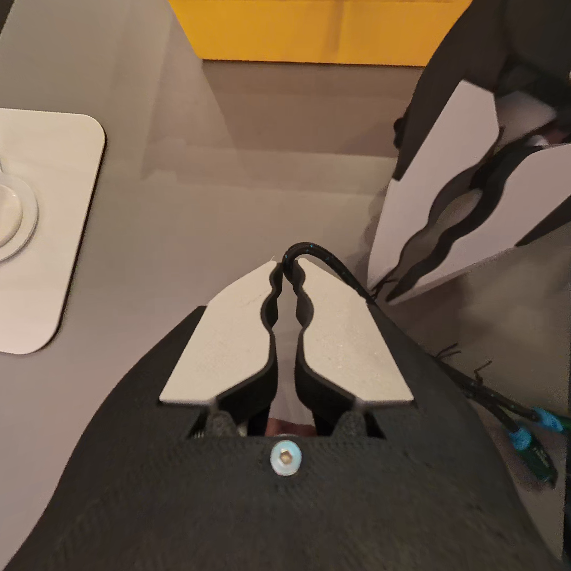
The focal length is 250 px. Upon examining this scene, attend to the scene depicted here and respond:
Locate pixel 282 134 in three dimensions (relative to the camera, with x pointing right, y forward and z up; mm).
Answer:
(-2, 229, 139)

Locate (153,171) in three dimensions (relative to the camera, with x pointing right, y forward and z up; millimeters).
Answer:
(-122, 234, 106)

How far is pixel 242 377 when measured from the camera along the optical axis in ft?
0.226

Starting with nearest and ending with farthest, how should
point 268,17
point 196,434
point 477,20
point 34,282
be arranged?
point 196,434 → point 477,20 → point 268,17 → point 34,282

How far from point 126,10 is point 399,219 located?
36.4cm

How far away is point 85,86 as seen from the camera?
0.253 meters

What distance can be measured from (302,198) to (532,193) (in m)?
0.150

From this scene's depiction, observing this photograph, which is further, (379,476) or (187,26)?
(187,26)

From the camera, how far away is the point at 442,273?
0.129 metres

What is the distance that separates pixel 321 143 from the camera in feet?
0.738

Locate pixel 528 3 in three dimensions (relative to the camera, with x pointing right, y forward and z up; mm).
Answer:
(80, 81, 93)

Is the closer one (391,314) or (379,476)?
(379,476)

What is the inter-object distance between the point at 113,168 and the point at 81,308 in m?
0.132

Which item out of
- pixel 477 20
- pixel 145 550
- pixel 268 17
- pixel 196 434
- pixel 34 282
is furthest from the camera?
pixel 34 282

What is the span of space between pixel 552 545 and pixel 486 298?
6.68 inches

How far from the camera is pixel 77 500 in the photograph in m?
0.048

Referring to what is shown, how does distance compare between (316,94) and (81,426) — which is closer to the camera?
(81,426)

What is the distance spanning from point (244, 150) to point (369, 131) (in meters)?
0.114

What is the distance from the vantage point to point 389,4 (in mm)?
179

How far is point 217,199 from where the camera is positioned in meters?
0.226

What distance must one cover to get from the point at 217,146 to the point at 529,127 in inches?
8.60

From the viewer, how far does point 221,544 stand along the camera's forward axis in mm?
40

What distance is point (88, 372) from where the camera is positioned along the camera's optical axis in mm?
214
